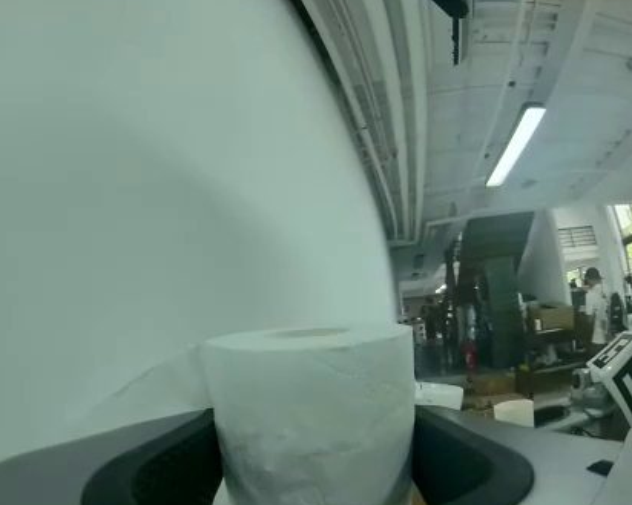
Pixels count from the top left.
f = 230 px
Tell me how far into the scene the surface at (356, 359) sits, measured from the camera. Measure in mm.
About 71 millimeters.
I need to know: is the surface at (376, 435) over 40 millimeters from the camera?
Yes.
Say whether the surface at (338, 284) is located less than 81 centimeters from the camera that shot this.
Yes.
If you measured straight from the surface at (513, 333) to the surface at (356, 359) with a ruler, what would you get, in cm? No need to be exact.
About 399 centimeters.
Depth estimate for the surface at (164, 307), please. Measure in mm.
About 150 millimeters.
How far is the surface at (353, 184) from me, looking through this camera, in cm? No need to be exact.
About 122 centimeters.
